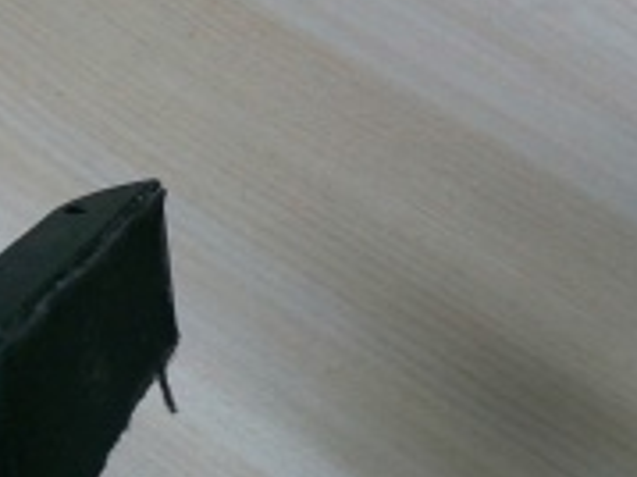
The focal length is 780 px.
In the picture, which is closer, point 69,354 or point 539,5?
point 69,354

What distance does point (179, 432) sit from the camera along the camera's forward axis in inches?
6.41

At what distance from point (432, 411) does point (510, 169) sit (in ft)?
0.169

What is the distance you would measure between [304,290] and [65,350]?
8.9 centimetres

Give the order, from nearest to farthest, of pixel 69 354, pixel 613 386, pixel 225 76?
pixel 69 354
pixel 613 386
pixel 225 76

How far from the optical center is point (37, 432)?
2.85 inches

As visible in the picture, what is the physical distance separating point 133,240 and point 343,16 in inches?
3.89

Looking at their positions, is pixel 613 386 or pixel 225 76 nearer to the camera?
pixel 613 386

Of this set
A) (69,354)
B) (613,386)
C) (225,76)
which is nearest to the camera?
(69,354)

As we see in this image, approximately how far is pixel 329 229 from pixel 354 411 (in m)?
0.037

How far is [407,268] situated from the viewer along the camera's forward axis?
0.159 m

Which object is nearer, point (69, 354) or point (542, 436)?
point (69, 354)

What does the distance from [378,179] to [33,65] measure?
0.083 metres

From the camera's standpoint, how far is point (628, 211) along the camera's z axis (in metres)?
0.152

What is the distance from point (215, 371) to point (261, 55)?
0.068m

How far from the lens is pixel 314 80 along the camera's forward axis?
16.9 cm

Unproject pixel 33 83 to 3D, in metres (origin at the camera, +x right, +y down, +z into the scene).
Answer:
(-0.063, -0.035, 0.182)

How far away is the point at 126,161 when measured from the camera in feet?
0.571

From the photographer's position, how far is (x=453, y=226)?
0.158m

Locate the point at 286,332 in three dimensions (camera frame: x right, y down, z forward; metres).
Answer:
(-0.006, 0.019, 0.162)

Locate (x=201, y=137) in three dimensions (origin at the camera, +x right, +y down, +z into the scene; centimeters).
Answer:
(-2.5, -2.2, 17.2)

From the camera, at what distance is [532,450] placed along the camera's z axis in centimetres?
14.9

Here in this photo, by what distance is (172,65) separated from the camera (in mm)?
176
